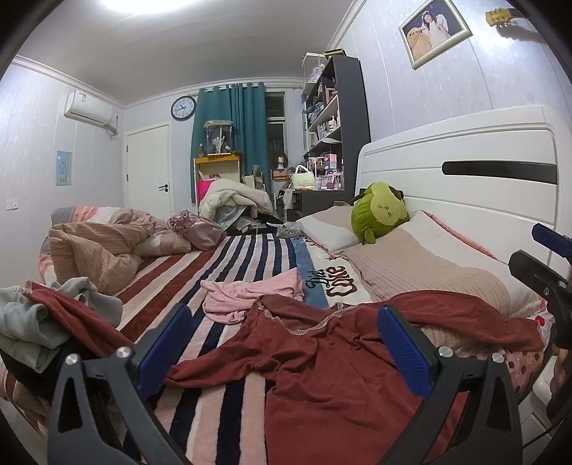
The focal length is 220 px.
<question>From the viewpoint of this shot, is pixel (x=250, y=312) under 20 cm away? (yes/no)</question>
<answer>no</answer>
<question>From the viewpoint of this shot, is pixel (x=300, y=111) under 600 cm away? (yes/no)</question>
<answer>yes</answer>
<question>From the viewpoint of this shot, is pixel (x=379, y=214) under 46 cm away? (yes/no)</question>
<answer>no</answer>
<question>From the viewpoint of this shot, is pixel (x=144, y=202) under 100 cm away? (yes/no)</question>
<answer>no</answer>
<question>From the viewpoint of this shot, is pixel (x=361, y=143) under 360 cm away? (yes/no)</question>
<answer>yes</answer>
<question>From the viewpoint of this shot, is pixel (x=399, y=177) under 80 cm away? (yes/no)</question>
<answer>no</answer>
